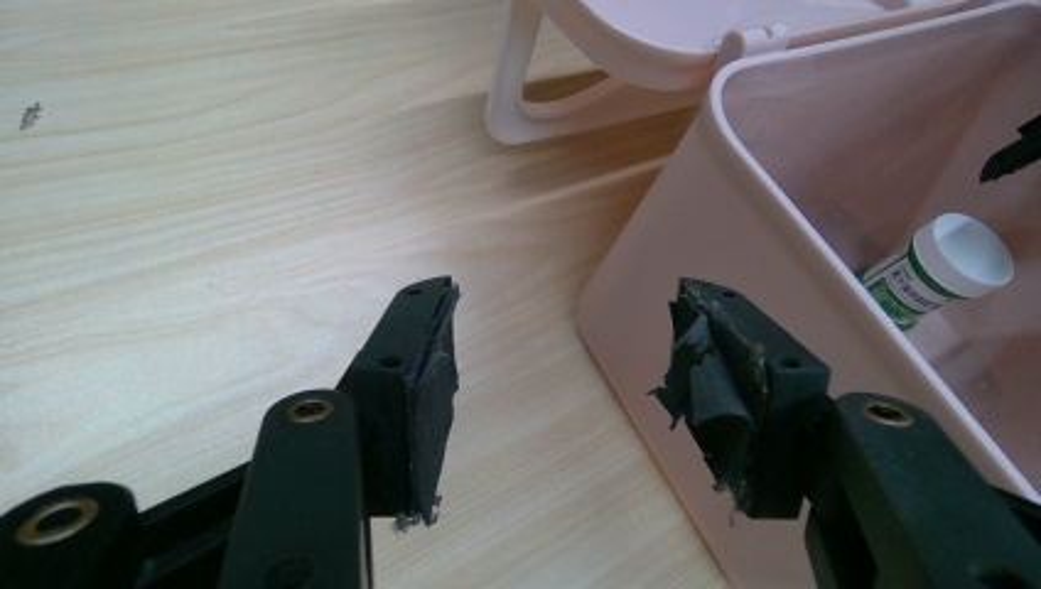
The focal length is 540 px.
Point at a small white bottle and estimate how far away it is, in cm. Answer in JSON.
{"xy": [951, 266], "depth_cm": 24.0}
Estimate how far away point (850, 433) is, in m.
0.066
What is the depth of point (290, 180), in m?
0.245
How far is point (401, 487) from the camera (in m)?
0.077
